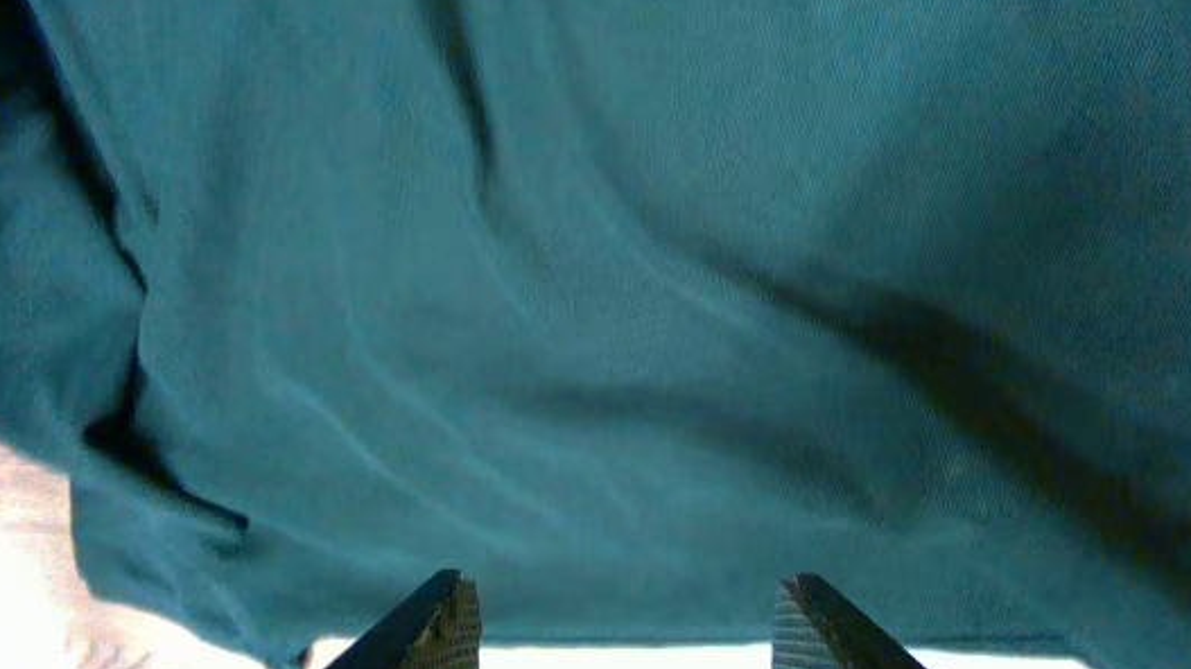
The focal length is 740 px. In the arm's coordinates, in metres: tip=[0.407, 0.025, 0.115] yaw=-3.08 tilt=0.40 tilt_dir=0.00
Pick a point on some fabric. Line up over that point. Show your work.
Fabric: pixel (618, 274)
Spot straight below the gripper: (799, 314)
Offset right in the picture ≈ -0.055 m
Offset up in the picture ≈ 0.002 m
Picture right, in the arm's axes = (cos(yaw), sin(yaw)) = (cos(-3.08), sin(-3.08)) = (-0.998, -0.062)
Picture up, in the arm's axes = (-sin(yaw), cos(yaw)) = (0.062, -0.998)
Move = offset right × picture right + offset up × picture up = -0.055 × (-0.998, -0.062) + 0.002 × (0.062, -0.998) = (0.055, 0.001) m
Target = tip + move = (0.407, 0.025) + (0.055, 0.001) = (0.462, 0.026) m
Distance to move = √(0.055² + 0.001²) = 0.055 m
Lined up before moving (within 0.02 m)? 0.055 ≥ 0.02, so no
